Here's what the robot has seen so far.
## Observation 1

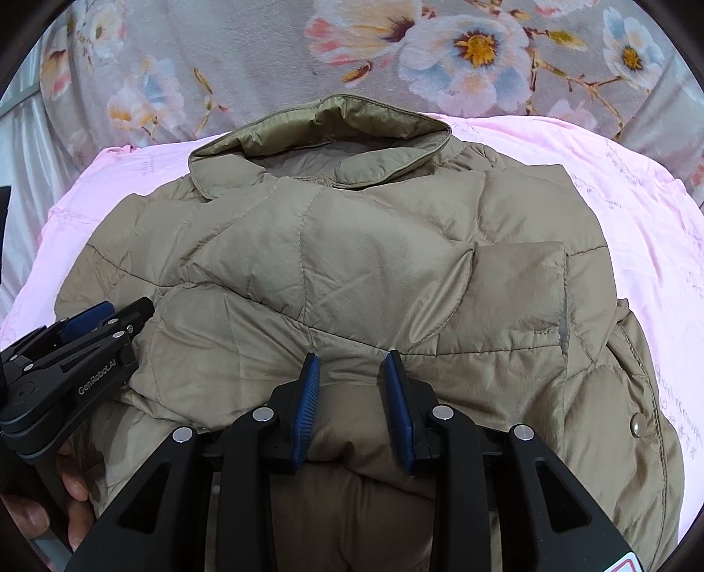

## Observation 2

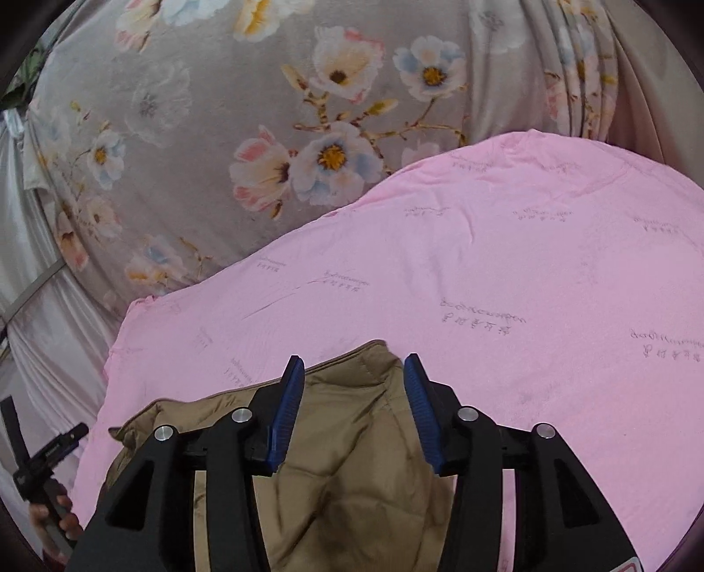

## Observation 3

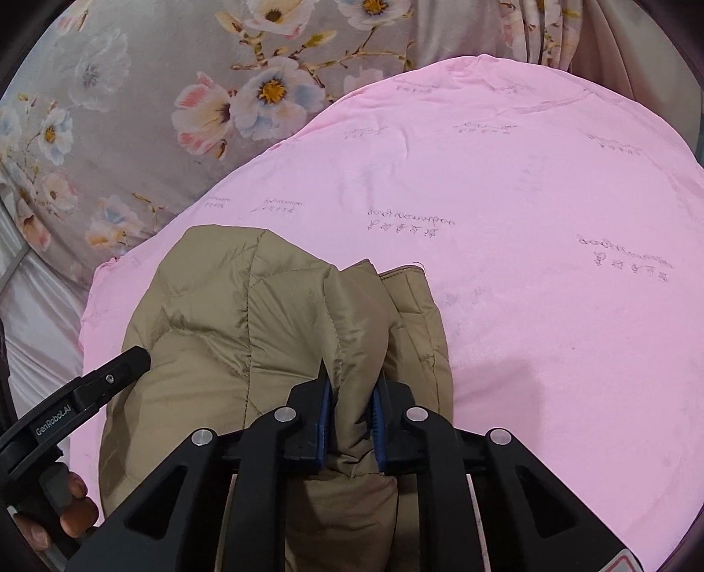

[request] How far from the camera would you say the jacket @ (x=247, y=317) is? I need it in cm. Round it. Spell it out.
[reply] fourteen centimetres
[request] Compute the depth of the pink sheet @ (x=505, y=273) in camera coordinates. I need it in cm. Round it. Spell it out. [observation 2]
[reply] thirty centimetres
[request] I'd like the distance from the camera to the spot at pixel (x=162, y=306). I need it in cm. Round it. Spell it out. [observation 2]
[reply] seventy centimetres
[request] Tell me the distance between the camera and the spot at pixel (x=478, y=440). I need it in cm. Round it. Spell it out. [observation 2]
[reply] six centimetres
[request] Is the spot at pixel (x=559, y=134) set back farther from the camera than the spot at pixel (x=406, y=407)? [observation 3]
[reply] yes
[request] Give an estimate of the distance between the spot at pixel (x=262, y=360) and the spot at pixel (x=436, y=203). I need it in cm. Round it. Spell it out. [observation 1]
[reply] fourteen centimetres
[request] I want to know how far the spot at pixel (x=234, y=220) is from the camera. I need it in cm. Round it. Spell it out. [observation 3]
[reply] forty-seven centimetres
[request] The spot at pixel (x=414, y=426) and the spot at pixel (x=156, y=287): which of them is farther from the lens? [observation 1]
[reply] the spot at pixel (x=156, y=287)
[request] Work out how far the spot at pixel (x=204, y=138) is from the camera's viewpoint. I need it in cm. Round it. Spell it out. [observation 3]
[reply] fifty-one centimetres
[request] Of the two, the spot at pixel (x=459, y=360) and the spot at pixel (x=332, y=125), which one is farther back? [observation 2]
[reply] the spot at pixel (x=332, y=125)
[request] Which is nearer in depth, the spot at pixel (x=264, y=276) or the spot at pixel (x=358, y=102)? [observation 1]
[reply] the spot at pixel (x=264, y=276)
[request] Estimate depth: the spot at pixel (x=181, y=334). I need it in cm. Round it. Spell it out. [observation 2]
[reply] fifty-eight centimetres
